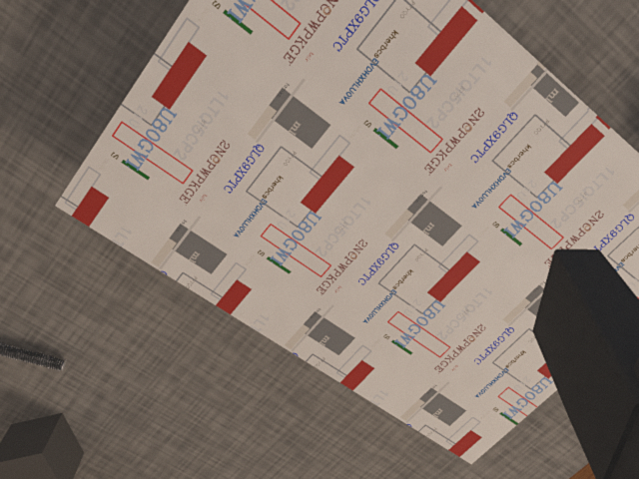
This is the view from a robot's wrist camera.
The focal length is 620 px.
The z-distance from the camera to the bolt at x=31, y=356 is 11.1 inches.
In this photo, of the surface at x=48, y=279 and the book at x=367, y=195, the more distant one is the surface at x=48, y=279.
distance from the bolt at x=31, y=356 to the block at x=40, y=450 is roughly 1.7 inches
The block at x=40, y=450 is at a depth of 11.0 inches.
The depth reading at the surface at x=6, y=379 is 11.5 inches.
